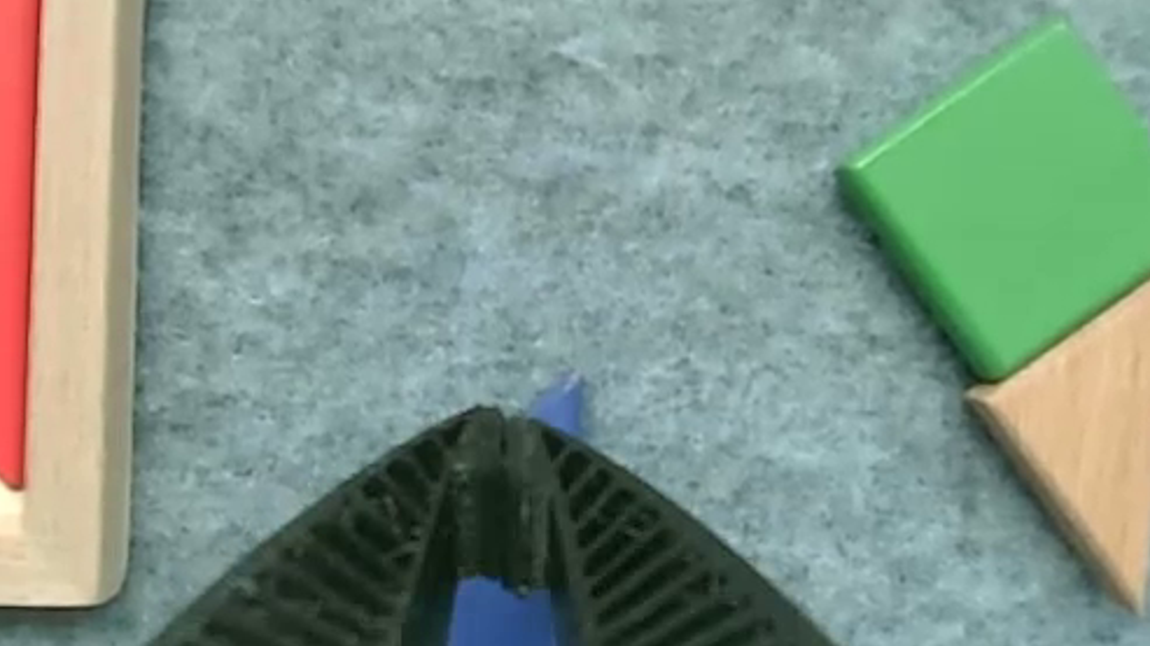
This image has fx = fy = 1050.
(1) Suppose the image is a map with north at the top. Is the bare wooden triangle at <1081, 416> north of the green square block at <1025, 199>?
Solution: no
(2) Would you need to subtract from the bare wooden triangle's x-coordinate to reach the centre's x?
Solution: yes
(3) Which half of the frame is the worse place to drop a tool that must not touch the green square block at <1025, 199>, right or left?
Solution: right
